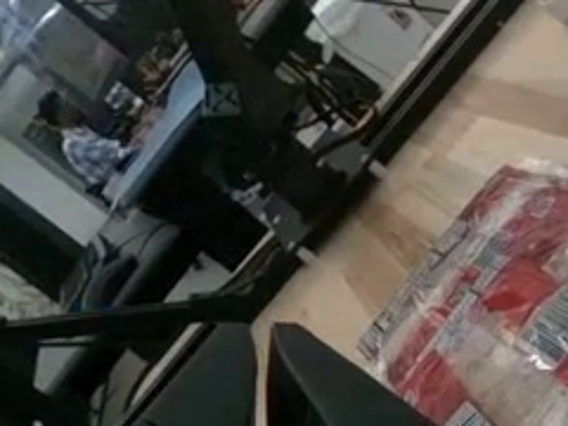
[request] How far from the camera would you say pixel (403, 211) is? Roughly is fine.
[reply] 66 centimeters
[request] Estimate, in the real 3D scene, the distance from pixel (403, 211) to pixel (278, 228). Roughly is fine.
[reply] 16 centimeters
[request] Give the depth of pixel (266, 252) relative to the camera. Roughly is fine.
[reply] 82 centimeters
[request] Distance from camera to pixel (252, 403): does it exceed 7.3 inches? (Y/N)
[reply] N
